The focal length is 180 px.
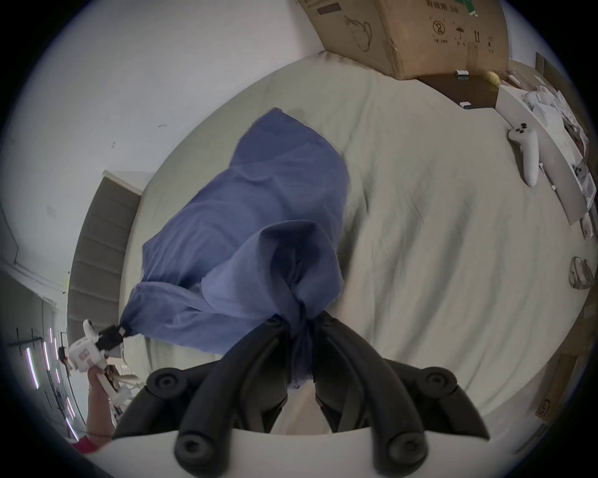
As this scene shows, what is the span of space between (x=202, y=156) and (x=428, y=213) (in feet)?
1.992

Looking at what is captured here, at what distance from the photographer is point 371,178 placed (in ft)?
0.684

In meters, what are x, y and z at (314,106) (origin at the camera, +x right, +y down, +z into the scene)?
(0.034, -0.289, 0.314)

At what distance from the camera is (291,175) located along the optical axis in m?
0.236

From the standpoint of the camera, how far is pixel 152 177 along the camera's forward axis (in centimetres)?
91.7

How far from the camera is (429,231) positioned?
0.160 m

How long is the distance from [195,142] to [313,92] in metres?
0.544

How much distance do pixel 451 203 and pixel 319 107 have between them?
1.020 ft

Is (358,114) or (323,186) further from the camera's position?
(358,114)

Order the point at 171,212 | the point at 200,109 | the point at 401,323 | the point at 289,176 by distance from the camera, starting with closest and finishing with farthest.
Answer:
the point at 401,323
the point at 289,176
the point at 171,212
the point at 200,109

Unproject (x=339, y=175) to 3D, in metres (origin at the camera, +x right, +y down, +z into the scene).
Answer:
(0.054, -0.085, 0.221)

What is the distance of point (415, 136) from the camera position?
0.197 m

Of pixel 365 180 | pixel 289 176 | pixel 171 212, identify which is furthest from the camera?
pixel 171 212

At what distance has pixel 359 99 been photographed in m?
0.268

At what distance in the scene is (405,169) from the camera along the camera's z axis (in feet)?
0.626

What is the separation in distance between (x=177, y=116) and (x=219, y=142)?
0.587 m

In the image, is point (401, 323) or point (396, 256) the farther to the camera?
point (396, 256)

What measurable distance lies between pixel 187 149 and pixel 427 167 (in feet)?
2.823

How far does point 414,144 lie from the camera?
19.4 cm

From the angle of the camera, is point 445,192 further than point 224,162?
No

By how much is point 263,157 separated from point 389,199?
20.5cm

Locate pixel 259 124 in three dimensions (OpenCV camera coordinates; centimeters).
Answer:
(-8.4, -24.4, 31.8)

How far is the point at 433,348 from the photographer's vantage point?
0.122 metres
